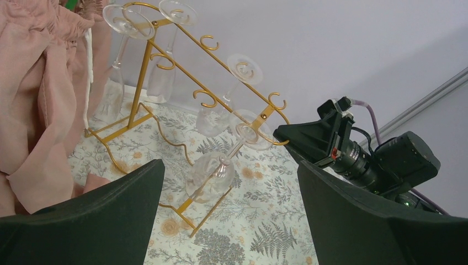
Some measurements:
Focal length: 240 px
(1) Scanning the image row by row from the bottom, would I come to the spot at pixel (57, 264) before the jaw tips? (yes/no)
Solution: Yes
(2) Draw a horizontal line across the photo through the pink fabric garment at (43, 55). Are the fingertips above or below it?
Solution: Below
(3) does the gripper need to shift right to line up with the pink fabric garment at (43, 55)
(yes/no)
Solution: No
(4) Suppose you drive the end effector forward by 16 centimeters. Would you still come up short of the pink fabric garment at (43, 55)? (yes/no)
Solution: No
